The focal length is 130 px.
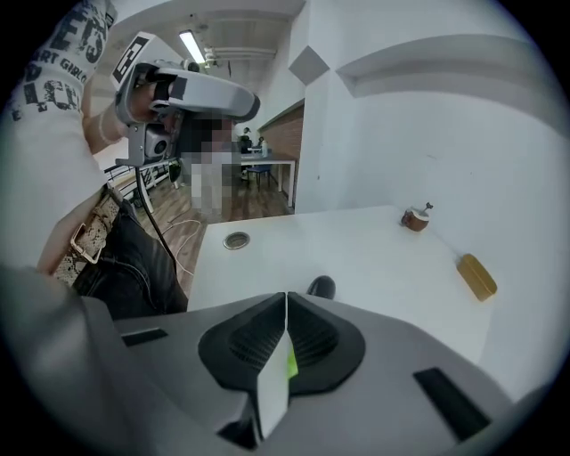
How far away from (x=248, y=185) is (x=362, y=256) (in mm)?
3451

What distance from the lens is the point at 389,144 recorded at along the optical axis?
55.1 cm

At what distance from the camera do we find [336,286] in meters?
0.243

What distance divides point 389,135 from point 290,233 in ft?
2.488

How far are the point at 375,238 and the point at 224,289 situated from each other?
1.395 ft

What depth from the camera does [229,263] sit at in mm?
276

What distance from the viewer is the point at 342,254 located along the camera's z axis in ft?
1.032

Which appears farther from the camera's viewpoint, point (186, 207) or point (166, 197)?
point (166, 197)

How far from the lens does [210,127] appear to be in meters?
0.114

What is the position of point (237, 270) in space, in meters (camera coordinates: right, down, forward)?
(-0.104, 0.091, 0.263)

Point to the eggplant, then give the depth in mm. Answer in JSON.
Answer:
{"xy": [321, 288], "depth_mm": 201}

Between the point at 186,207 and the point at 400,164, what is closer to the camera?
the point at 400,164

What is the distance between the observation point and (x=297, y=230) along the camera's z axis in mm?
386

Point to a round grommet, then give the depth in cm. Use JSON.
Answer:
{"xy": [235, 240], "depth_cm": 33.6}

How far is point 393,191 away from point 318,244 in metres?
0.593

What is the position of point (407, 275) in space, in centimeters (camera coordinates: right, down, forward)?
(29.8, 12.1, 25.6)

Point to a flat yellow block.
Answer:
(477, 276)

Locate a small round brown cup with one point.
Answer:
[416,218]

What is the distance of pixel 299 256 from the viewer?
1.004 ft

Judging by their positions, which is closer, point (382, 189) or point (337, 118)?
point (382, 189)

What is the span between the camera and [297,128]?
5.914 ft
